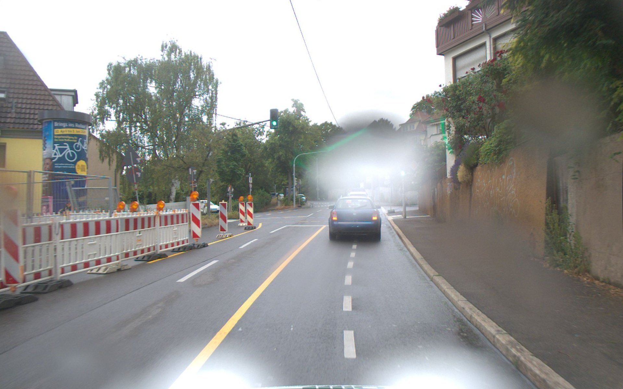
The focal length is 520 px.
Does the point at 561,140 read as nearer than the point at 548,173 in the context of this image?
Yes

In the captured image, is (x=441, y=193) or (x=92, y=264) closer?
(x=92, y=264)

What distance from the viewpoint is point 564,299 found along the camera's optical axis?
279 inches

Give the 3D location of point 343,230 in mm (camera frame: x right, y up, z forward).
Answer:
(829, -1162, 16283)

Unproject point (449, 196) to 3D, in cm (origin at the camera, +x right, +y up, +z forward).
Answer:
(559, -22, 2205)

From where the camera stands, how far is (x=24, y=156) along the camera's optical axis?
1093 inches

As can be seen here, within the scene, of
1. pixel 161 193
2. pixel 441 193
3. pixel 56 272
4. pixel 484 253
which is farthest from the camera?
pixel 161 193

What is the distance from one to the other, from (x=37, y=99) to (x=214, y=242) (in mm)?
17616

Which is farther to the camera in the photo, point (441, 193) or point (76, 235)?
point (441, 193)

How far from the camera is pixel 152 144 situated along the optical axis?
35.3m

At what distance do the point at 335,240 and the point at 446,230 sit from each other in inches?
180

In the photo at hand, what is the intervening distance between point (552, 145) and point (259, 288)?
662 centimetres

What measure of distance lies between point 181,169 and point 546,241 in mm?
21158

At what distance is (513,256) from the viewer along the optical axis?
11.7 metres

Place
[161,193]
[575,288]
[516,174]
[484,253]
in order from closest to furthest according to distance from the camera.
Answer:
[575,288]
[484,253]
[516,174]
[161,193]

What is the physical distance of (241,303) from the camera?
7470 millimetres

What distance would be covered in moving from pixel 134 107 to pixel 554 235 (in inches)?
1288

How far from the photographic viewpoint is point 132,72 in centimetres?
3648

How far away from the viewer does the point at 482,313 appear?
6.45 meters

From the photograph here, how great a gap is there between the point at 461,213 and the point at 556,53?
14.2 metres

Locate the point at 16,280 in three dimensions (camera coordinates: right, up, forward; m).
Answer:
(-4.42, -1.26, 7.71)

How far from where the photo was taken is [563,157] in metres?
10.3

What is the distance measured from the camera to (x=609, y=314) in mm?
6069
